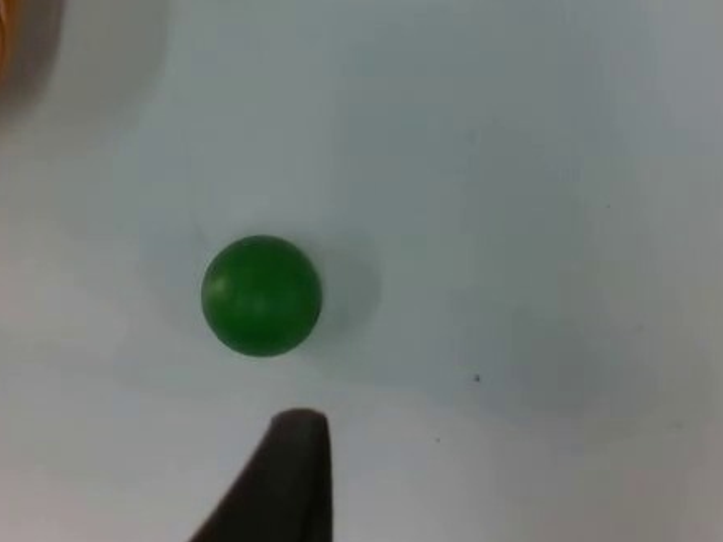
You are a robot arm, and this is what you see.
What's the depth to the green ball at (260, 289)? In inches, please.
The camera is 13.7 in from the green ball at (260, 289).
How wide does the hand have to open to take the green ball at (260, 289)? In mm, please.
42 mm wide.
